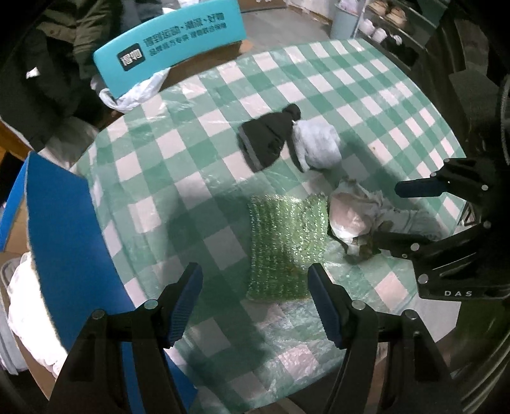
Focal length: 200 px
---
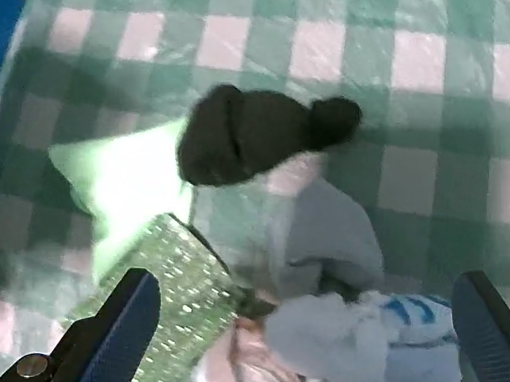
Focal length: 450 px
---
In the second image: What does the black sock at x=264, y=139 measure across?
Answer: I'd put it at 0.042m.
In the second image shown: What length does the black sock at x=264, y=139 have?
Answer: Best guess, 0.076m.
